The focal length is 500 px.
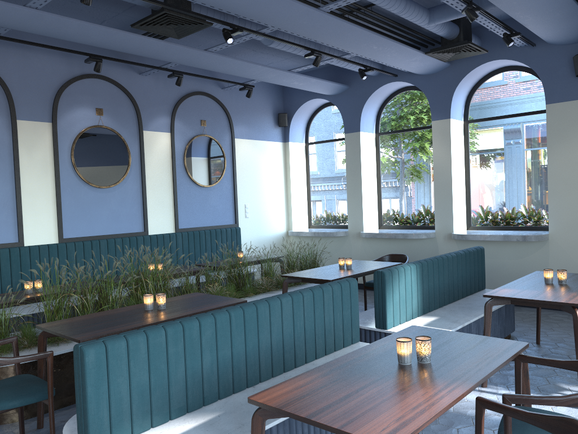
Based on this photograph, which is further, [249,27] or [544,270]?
[249,27]

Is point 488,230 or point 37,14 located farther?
point 488,230

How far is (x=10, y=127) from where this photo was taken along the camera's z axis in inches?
236

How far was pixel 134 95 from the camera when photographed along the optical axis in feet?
23.7

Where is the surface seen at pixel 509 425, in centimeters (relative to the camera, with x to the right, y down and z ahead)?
(95, 89, 215)

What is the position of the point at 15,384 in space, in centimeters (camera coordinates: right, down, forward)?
(-173, 106, 317)

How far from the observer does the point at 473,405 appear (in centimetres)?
372

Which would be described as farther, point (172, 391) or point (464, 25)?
point (464, 25)

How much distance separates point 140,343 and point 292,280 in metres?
3.14

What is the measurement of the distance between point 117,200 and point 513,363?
17.5ft

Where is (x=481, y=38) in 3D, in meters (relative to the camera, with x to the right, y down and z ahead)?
(2.70, -2.49, 7.01)

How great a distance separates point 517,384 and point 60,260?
18.2 ft

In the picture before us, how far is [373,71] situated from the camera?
7240 millimetres

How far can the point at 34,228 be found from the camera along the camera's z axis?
619 cm

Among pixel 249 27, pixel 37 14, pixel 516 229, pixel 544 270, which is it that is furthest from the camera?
pixel 516 229

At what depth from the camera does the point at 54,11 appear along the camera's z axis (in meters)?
5.88

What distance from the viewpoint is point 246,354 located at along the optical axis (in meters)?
3.02

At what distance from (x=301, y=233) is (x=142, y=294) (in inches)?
172

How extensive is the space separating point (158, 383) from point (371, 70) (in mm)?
5801

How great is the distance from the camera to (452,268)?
5191 mm

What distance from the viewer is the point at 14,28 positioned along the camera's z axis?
195 inches

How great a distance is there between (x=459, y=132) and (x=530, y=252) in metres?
2.08

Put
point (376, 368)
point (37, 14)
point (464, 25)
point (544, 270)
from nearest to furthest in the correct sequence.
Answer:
point (376, 368), point (544, 270), point (37, 14), point (464, 25)
